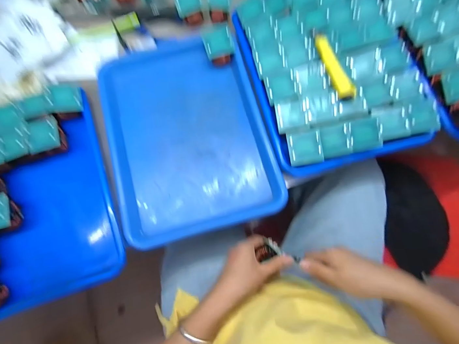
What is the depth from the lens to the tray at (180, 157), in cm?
42.4
